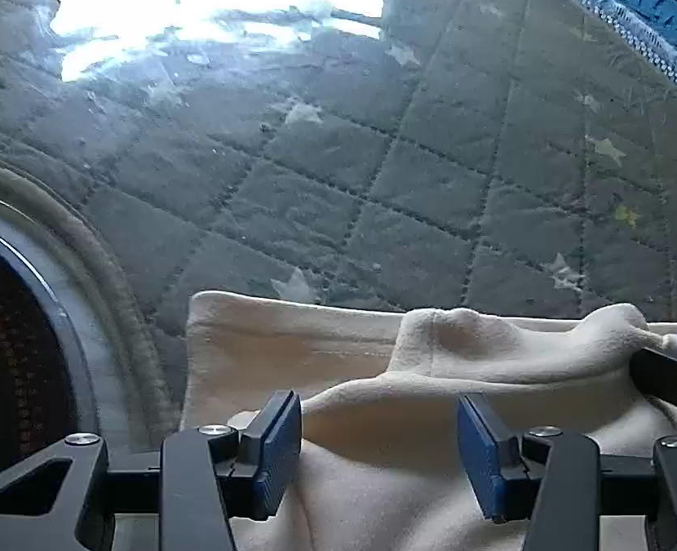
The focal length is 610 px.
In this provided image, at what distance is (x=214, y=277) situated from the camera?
23.6 cm

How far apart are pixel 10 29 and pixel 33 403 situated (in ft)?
0.837

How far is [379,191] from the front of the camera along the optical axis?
0.934 feet

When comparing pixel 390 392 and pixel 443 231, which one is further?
pixel 443 231

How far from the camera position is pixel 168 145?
0.278 m

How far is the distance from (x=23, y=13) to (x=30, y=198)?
0.179 m

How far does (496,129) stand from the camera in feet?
1.108

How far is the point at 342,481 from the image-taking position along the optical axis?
177 mm

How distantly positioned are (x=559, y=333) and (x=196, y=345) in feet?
0.455

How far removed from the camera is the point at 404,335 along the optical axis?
8.43 inches

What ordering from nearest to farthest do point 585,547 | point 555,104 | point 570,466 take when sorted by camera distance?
point 585,547 < point 570,466 < point 555,104

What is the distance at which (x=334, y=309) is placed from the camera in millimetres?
223

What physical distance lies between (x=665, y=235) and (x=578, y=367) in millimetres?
152

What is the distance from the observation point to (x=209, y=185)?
0.875 feet

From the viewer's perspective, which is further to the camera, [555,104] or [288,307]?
[555,104]

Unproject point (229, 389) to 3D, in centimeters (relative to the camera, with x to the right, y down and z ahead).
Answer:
(-3.6, 3.8, 19.5)

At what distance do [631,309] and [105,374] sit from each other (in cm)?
21.3

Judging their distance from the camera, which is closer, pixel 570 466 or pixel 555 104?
pixel 570 466

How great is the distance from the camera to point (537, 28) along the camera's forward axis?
449mm

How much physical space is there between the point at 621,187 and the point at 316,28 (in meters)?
0.218

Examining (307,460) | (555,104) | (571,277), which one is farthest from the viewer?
(555,104)

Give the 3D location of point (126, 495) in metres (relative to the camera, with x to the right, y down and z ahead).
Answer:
(-0.037, 0.037, 0.094)

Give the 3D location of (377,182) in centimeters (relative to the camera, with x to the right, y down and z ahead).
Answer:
(1.8, -4.4, 28.8)
